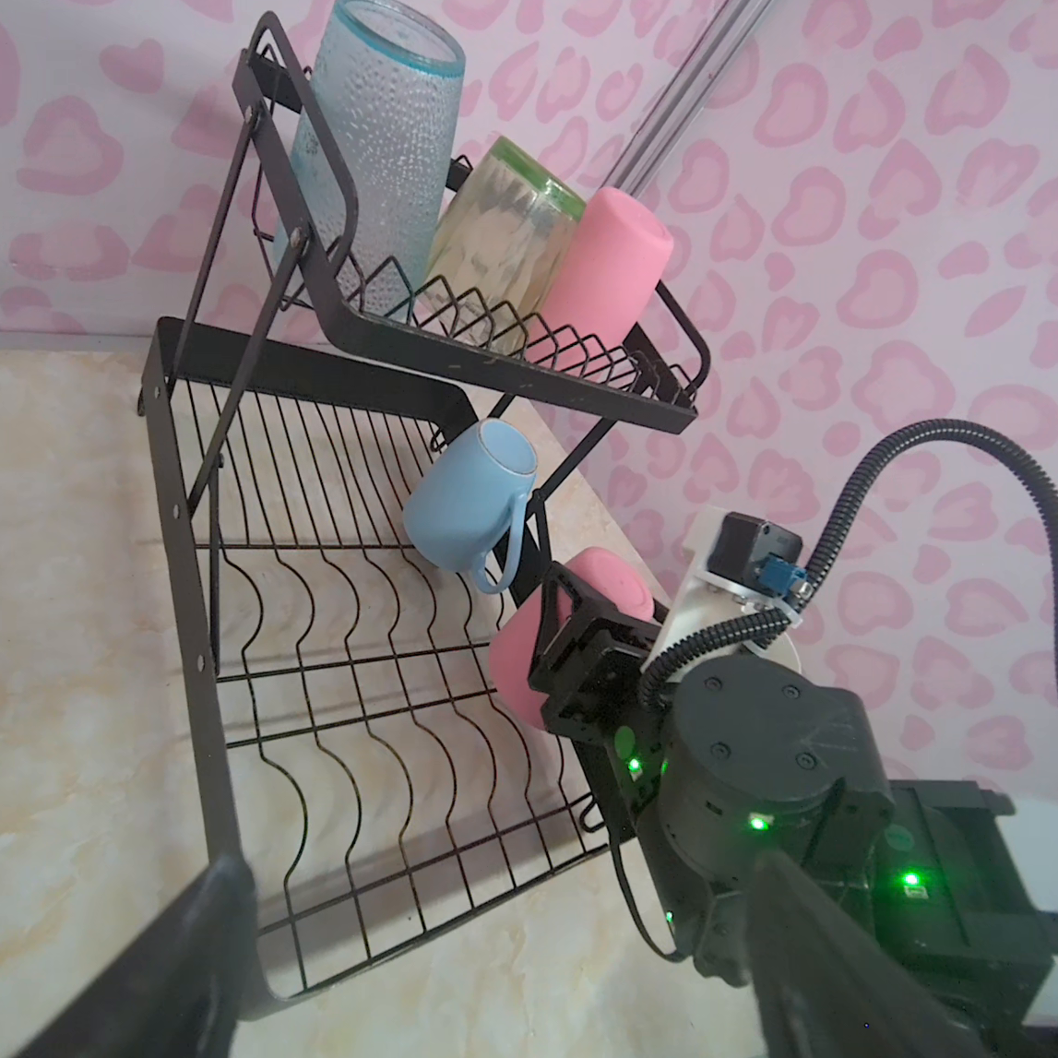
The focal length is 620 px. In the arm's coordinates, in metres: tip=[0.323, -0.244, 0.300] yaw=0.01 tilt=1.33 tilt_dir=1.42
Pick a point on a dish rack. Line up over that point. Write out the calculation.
Dish rack: at (392, 801)
Spot straight below the gripper: below the image
Offset right in the image ≈ 0.095 m
Offset up in the image ≈ 0.138 m
Image right, in the arm's axes = (cos(yaw), sin(yaw)) = (cos(0.01), sin(0.01)) = (1.000, 0.010)
Image up, in the arm's axes = (-sin(yaw), cos(yaw)) = (-0.010, 1.000)
Move = offset right · image right + offset up · image up = 0.095 · (1.000, 0.010) + 0.138 · (-0.010, 1.000) = (0.094, 0.139) m
Target = tip + move = (0.323, -0.244) + (0.094, 0.139) = (0.417, -0.105) m
Distance to move = √(0.094² + 0.139²) = 0.168 m
Lined up to begin with (within 0.02 m)? 0.168 ≥ 0.02, so no
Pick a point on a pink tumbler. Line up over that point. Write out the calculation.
Pink tumbler: at (595, 563)
Spot straight below the gripper: below the image
Offset right in the image ≈ 0.163 m
Offset up in the image ≈ 0.255 m
Image right, in the arm's axes = (cos(yaw), sin(yaw)) = (cos(0.01), sin(0.01)) = (1.000, 0.010)
Image up, in the arm's axes = (-sin(yaw), cos(yaw)) = (-0.010, 1.000)
Move = offset right · image right + offset up · image up = 0.163 · (1.000, 0.010) + 0.255 · (-0.010, 1.000) = (0.160, 0.257) m
Target = tip + move = (0.323, -0.244) + (0.160, 0.257) = (0.483, 0.013) m
Distance to move = √(0.160² + 0.257²) = 0.303 m
Lined up to begin with (within 0.02 m)? 0.303 ≥ 0.02, so no
